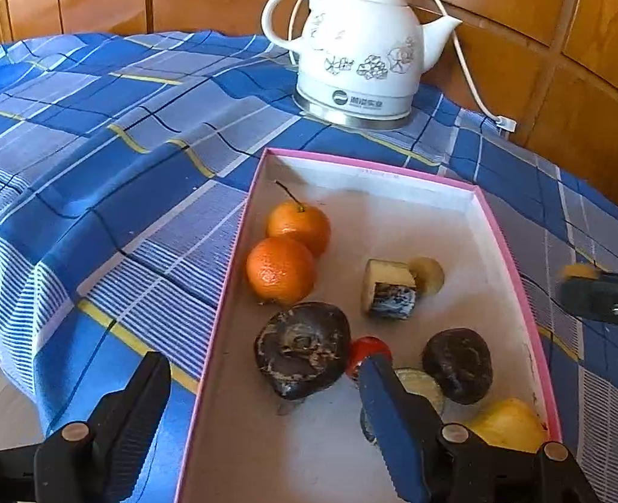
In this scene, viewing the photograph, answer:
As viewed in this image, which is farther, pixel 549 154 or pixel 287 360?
pixel 549 154

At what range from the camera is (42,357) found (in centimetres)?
16.4

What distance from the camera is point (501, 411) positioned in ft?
0.530

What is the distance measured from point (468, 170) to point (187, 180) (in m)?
0.292

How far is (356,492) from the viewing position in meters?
0.147

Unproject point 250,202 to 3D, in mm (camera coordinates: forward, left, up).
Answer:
(242, 38, 33)

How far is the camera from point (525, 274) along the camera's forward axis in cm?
27.8

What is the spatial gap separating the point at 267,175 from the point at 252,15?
1.518 ft

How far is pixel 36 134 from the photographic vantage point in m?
0.333

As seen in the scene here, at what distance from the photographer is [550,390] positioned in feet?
0.552

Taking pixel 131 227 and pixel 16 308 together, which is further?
pixel 131 227

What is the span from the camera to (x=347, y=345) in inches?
6.76

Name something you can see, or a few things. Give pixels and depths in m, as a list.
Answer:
- tray (207,443): 0.147 m

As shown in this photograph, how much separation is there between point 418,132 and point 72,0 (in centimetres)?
92.6

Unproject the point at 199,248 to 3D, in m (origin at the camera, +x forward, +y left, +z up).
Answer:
(0.241, 0.073, 0.002)

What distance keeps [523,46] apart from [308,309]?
1.709 feet

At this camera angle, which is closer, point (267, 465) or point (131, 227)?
point (267, 465)

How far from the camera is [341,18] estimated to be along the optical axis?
0.339m
